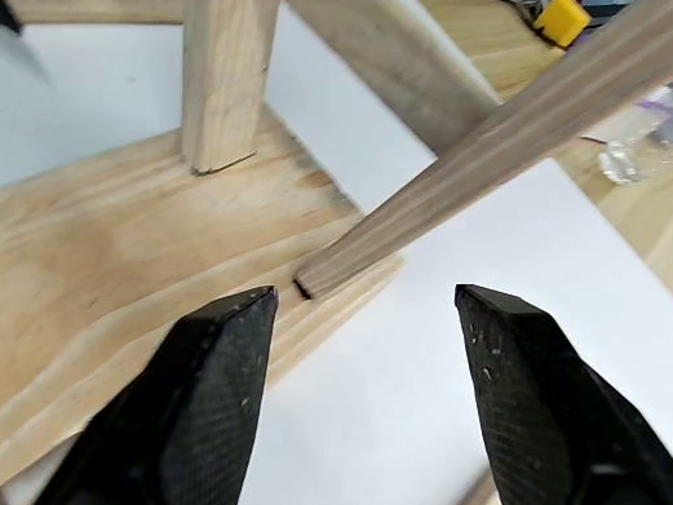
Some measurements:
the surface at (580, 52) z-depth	9 centimeters
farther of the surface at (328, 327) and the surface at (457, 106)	The surface at (328, 327)
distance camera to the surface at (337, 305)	22 centimeters
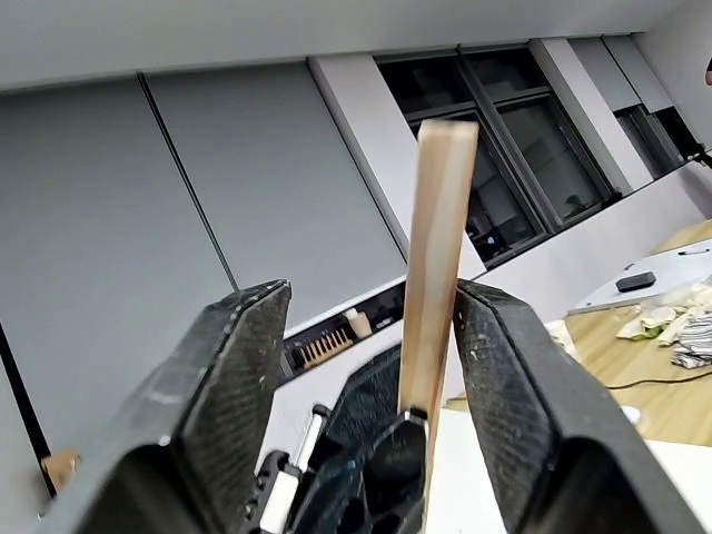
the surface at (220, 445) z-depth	6 centimeters
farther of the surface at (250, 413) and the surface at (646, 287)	The surface at (646, 287)
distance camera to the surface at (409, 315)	10 centimeters
